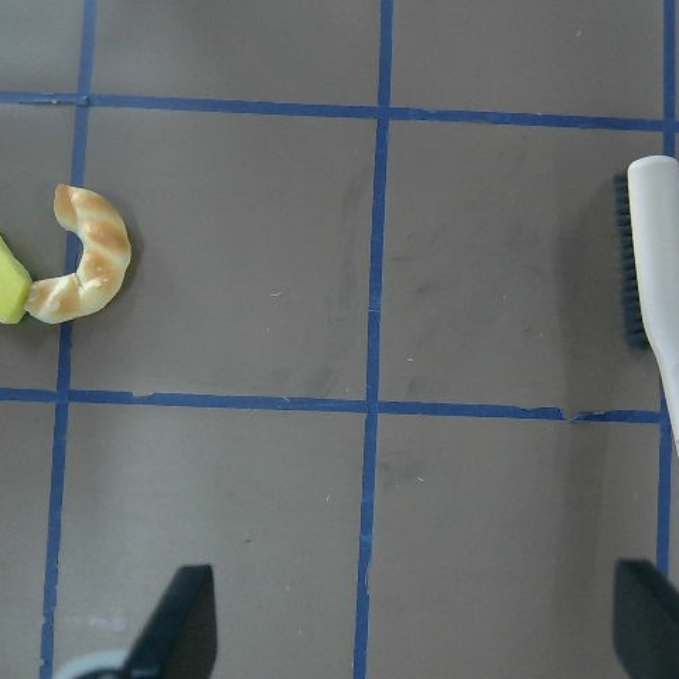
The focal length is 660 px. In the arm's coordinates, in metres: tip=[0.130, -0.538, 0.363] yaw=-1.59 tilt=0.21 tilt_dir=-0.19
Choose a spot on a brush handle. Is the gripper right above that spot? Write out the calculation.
Brush handle: at (652, 177)
Where the gripper would land: (366, 462)
Error right in the image ≈ 0.214 m
Error up in the image ≈ 0.208 m
Image right, in the arm's axes = (cos(yaw), sin(yaw)) = (cos(-1.59), sin(-1.59)) = (-0.019, -1.000)
Image up, in the arm's axes = (-sin(yaw), cos(yaw)) = (1.000, -0.019)
Move = error right · image right + error up · image up = 0.214 · (-0.019, -1.000) + 0.208 · (1.000, -0.019) = (0.204, -0.218) m
Target = tip + move = (0.130, -0.538) + (0.204, -0.218) = (0.334, -0.756) m
Distance to move = √(0.204² + (-0.218)²) = 0.299 m
Lined up (within 0.02 m)? 0.299 ≥ 0.02, so no
